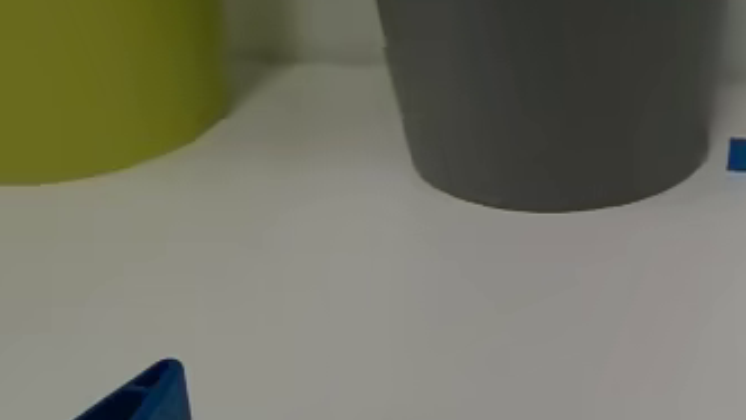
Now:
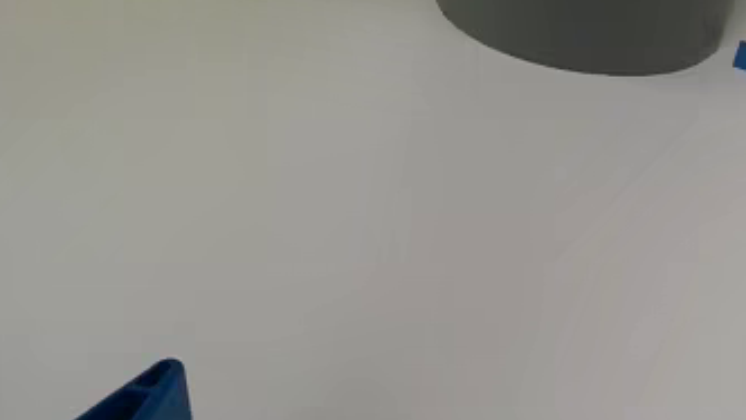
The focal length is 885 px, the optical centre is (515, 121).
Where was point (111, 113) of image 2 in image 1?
[80, 362]
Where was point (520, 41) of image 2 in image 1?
[501, 190]
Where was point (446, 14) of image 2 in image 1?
[421, 174]
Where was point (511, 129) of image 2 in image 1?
[507, 291]
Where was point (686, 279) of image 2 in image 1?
out of view
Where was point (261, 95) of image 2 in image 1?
[239, 307]
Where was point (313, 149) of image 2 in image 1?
[299, 360]
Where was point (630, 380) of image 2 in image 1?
out of view
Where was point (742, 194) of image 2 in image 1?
out of view
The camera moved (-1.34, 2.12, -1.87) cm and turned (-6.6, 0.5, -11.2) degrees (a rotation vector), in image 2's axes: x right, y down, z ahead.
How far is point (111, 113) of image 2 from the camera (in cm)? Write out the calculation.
In image 1: (80, 362)
Lens distortion: small
Without the rotation = (80, 362) rotated by (6.6, -0.5, 11.2) degrees = (50, 169)
Parallax in x = 50 - 111 = -61 px
Pixels from centre = 50 - 515 = -465 px
Depth = (focal length * move right - pixels from centre * move ahead) / parallax = (885 * (-1.34) - (-465) * (-1.87)) / (-61) = (-1185.9 - 869.55) / (-61) = -2055.45 / (-61) = 33.7 cm
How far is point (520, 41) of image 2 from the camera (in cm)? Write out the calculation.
In image 1: (501, 190)
Lens distortion: small
Without the rotation = (501, 190) rotated by (6.6, -0.5, 11.2) degrees = (490, 84)
Parallax in y = 84 - 41 = 43 px
Pixels from centre = 84 - 121 = -37 px
Depth = (focal length * move down - pixels from centre * move ahead) / parallax = (885 * 2.12 - (-37) * (-1.87)) / 43 = (1876.2 - 69.19) / 43 = 1807.01 / 43 = 42.0 cm
